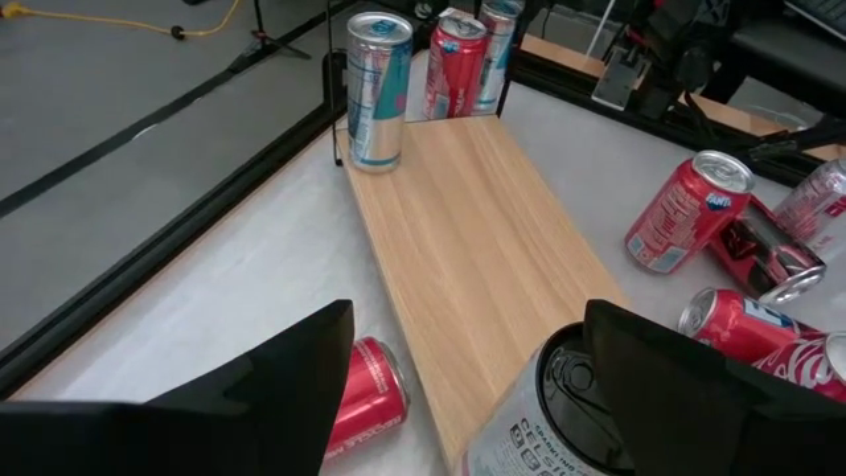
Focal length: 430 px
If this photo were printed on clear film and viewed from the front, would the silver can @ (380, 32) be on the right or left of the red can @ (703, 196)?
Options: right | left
left
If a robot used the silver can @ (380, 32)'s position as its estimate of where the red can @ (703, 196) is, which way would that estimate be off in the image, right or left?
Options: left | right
left
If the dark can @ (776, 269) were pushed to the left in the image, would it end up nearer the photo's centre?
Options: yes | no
yes
